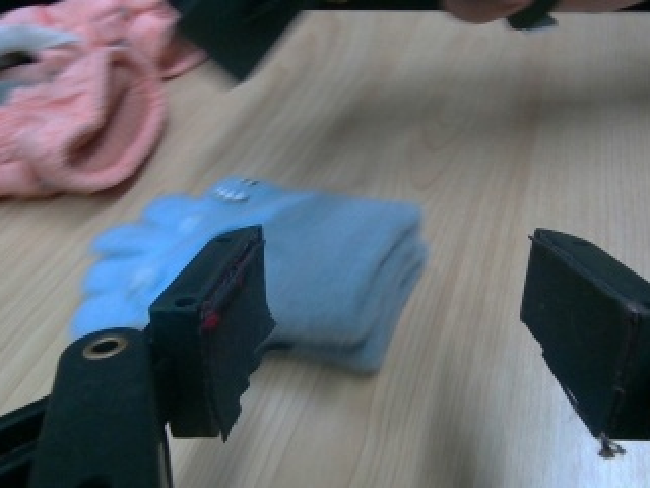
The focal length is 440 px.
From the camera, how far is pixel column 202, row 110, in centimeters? 28.5 centimeters
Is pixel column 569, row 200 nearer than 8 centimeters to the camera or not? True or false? false
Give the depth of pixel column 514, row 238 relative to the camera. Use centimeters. 17.2 centimeters
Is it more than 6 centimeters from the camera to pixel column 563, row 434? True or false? true
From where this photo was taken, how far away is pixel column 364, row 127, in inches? 9.5 inches
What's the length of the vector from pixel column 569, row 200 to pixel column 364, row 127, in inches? 4.4 inches
